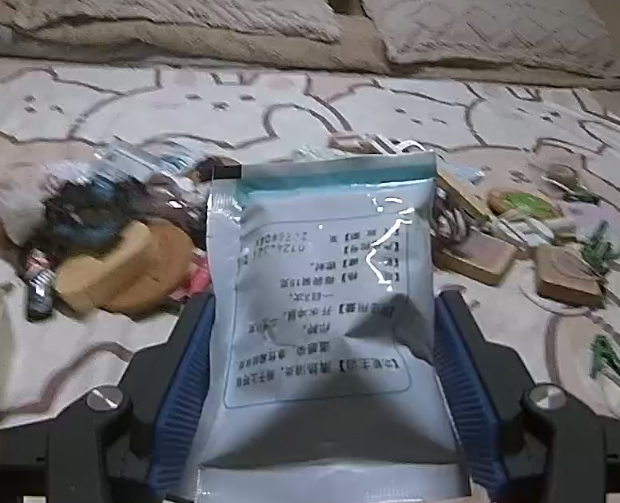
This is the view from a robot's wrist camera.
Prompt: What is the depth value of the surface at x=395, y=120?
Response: 742 millimeters.

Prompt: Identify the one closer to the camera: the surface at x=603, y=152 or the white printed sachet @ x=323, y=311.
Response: The white printed sachet @ x=323, y=311.

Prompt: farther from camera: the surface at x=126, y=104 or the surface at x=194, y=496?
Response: The surface at x=126, y=104.

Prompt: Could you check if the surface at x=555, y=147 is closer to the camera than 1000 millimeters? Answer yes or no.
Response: Yes.

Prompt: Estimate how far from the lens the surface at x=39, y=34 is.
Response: 771 millimeters.

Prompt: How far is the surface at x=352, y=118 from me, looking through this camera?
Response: 729 millimeters.

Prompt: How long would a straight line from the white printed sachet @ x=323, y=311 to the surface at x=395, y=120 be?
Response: 680 millimeters.

